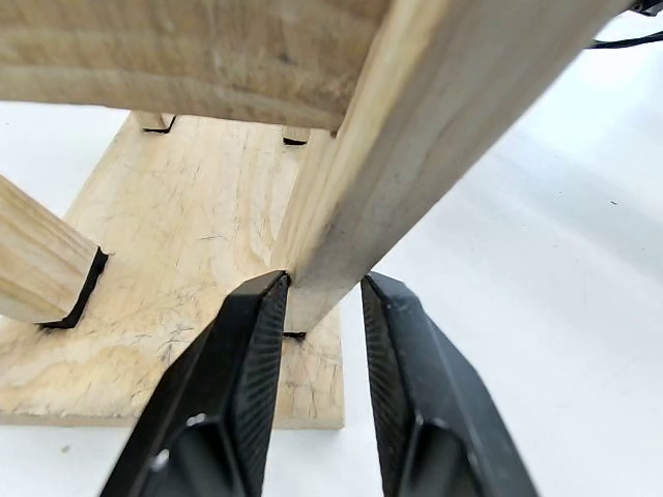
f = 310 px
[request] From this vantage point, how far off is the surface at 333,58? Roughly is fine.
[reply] Close to 48 mm.
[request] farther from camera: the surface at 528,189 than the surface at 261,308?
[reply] yes
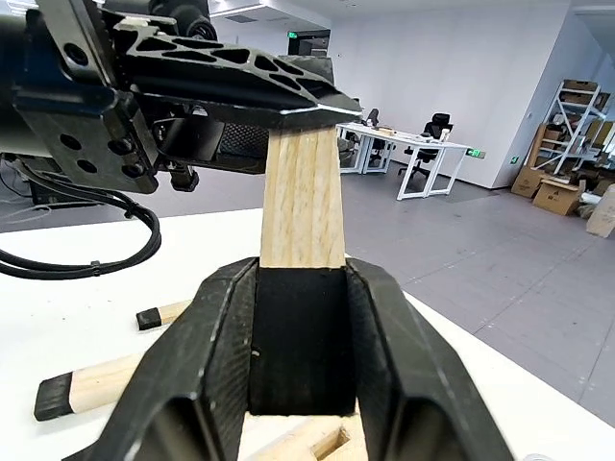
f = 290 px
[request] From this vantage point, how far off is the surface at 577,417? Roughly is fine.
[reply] Close to 326 mm.
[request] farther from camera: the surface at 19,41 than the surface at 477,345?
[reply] no
